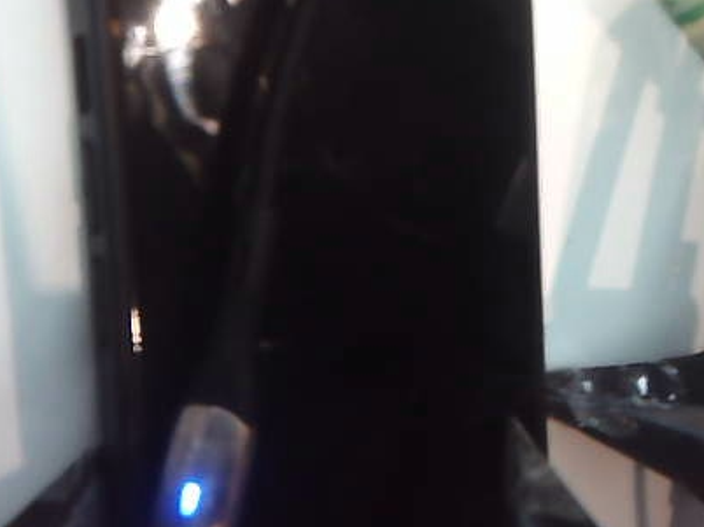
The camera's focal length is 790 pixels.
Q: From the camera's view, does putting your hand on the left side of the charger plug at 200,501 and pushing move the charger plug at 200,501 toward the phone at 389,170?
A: yes
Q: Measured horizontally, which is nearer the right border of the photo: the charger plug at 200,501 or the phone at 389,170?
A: the phone
